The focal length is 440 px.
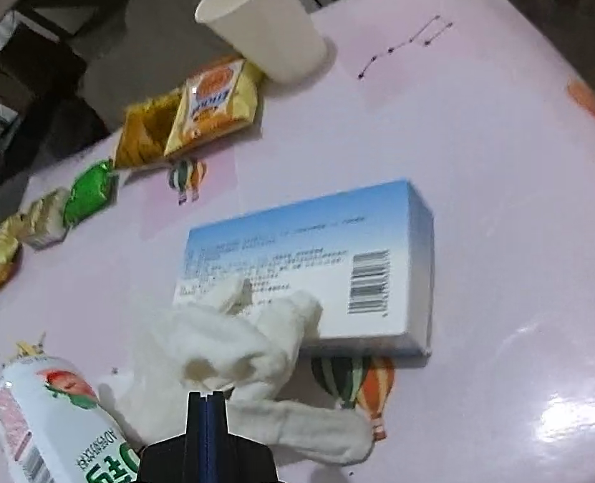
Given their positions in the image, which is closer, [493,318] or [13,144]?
[493,318]

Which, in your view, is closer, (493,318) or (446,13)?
(493,318)

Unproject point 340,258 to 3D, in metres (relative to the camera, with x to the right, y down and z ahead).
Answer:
(0.018, 0.007, 0.186)

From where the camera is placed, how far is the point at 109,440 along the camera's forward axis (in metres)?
0.16

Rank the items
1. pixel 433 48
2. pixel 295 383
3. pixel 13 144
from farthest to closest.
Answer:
pixel 13 144, pixel 433 48, pixel 295 383

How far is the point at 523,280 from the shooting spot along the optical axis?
0.17 metres

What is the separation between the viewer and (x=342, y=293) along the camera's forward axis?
17.7 centimetres

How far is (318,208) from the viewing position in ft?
0.68

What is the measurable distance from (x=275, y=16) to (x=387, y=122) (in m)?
0.10

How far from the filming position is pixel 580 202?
0.17 metres

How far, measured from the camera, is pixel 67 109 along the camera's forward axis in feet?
3.32

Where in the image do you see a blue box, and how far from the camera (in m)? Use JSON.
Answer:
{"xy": [314, 267], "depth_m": 0.191}

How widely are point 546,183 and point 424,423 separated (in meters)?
0.12

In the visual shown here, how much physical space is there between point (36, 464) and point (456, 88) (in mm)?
294

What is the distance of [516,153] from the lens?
203 millimetres

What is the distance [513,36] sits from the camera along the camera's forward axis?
243mm

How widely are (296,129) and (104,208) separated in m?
0.21

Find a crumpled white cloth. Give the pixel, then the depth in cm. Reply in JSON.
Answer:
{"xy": [228, 345], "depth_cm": 16.3}

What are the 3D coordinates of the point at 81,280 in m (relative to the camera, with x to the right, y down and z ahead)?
(-0.187, 0.032, 0.352)
